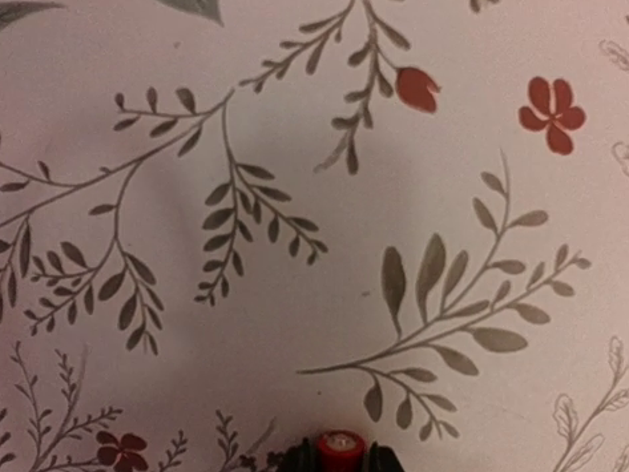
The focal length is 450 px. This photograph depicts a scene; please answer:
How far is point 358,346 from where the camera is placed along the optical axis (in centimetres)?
9.2

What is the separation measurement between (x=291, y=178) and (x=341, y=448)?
5.7 centimetres

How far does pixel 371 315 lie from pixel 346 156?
33mm

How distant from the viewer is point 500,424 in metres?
0.10

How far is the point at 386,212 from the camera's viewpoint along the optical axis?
8.9 cm

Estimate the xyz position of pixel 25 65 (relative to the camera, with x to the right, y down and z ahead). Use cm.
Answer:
(-6.7, -3.9, 8.6)

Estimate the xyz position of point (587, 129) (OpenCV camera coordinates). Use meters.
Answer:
(0.060, -0.024, 0.087)

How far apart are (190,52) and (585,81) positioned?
0.283 feet

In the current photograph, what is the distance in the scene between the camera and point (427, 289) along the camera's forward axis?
9.1cm

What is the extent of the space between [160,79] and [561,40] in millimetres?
87

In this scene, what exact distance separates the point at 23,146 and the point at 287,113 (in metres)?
0.06

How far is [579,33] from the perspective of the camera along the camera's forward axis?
0.275 feet

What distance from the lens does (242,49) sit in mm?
86

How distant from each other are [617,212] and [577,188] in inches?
0.51

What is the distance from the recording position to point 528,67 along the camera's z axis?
8.5 cm

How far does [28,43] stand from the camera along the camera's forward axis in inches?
3.35

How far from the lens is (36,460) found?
97 millimetres

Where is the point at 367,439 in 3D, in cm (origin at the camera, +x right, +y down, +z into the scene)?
(1.2, 4.6, 9.5)
